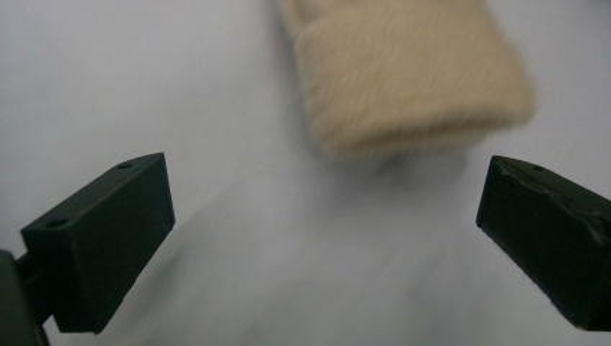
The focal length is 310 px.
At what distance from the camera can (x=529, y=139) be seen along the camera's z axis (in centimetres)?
15.3

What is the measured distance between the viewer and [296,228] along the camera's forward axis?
0.389 ft

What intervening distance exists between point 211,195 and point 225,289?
3.5 centimetres

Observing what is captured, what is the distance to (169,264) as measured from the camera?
10.7cm

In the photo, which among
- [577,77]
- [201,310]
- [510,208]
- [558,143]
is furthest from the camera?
[577,77]

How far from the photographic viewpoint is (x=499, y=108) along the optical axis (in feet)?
0.337

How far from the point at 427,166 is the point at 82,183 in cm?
13.9

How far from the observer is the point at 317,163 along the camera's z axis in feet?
0.432

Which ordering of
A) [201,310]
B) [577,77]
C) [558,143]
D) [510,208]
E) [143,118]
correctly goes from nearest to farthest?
1. [510,208]
2. [201,310]
3. [143,118]
4. [558,143]
5. [577,77]

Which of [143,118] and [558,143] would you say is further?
[558,143]

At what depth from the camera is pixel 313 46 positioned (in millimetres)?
117

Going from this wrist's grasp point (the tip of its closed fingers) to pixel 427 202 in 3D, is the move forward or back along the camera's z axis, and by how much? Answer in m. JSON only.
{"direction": "forward", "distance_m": 0.019}

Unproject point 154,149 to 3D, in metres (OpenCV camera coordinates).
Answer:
(-0.061, -0.010, 0.125)

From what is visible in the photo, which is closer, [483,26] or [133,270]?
[133,270]

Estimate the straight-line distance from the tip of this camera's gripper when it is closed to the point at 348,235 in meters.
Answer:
0.024

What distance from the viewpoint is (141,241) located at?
6.8cm

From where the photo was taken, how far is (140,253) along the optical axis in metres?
0.067

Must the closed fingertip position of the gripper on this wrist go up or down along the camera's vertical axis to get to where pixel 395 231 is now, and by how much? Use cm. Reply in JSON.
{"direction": "down", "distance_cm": 2.1}

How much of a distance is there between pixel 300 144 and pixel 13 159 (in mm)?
109

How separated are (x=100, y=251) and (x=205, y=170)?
0.070 metres

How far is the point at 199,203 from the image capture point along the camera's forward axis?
0.118 m

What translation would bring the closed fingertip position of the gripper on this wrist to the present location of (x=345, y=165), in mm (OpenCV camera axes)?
(7, -5, 22)

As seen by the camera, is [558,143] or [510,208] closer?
[510,208]

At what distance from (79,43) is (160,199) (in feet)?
0.384

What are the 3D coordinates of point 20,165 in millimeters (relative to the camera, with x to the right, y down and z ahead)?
(-106, -3, 116)

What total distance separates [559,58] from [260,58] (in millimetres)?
174

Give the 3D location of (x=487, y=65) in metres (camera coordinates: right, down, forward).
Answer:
(0.063, -0.038, 0.108)
